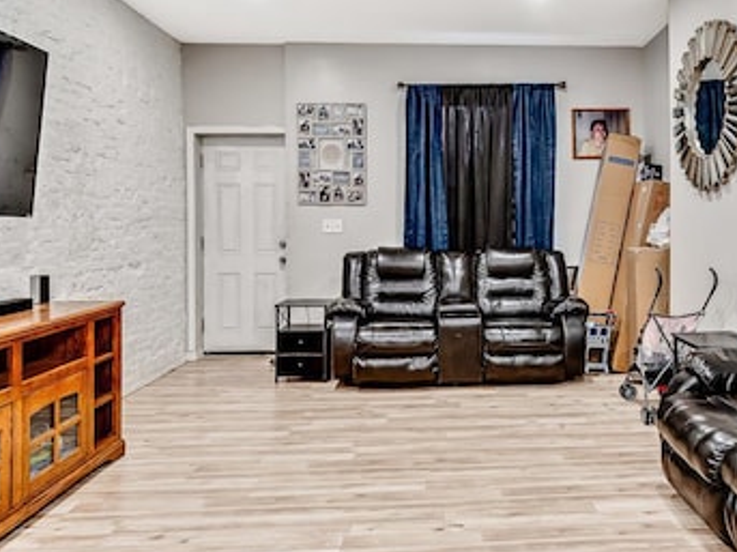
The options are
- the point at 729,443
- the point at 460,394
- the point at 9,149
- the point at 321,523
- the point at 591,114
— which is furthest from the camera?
the point at 591,114

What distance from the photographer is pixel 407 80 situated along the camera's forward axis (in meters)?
6.20

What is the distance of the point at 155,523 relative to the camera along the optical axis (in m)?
3.04

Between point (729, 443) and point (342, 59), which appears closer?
point (729, 443)

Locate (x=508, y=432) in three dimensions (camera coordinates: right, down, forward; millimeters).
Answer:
(798, 882, 3974)

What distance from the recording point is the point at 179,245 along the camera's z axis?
6314mm

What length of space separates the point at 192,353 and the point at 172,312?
0.54 m

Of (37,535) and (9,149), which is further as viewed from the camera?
(9,149)

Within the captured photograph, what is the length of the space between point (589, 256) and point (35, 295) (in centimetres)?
400

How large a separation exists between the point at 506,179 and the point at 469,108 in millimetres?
701

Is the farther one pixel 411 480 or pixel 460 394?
pixel 460 394

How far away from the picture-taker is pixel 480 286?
5.59m

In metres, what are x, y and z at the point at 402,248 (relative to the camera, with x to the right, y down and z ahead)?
(0.31, -0.24, 6.02)

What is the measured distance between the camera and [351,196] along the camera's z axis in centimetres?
630

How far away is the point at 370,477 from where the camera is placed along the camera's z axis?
340 centimetres

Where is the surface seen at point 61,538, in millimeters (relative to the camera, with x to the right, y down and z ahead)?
(-1132, 981, 2966)

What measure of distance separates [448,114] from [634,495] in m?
3.96

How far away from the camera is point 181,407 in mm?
4932

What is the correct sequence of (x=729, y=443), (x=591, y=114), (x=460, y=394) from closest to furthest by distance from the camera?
(x=729, y=443) < (x=460, y=394) < (x=591, y=114)

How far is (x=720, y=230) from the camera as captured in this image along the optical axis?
3819 millimetres

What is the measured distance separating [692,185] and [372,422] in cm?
247

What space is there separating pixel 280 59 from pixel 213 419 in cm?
334

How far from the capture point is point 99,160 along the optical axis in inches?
193
